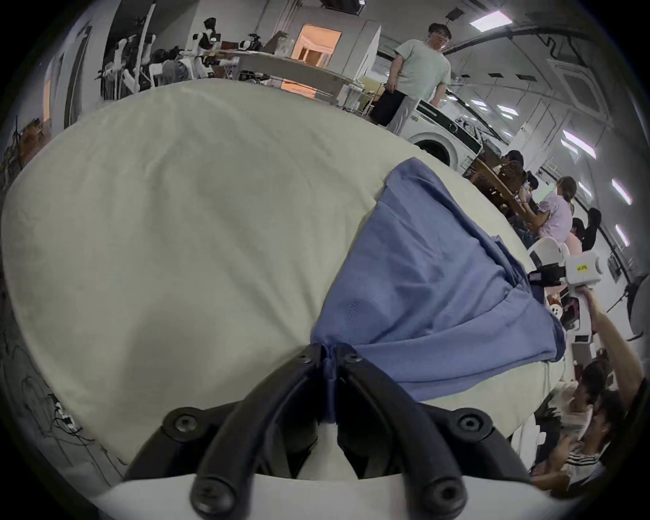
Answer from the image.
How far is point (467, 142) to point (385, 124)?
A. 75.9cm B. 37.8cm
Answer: A.
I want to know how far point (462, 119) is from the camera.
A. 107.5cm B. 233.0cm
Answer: A.
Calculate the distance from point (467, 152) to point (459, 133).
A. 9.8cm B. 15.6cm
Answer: B.
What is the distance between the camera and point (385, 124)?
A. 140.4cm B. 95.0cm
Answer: A.
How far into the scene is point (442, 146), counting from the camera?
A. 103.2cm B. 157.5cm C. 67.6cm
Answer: A.
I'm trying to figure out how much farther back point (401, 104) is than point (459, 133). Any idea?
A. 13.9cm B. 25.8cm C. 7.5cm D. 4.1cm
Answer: B.
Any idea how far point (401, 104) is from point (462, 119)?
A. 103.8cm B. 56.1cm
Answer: B.
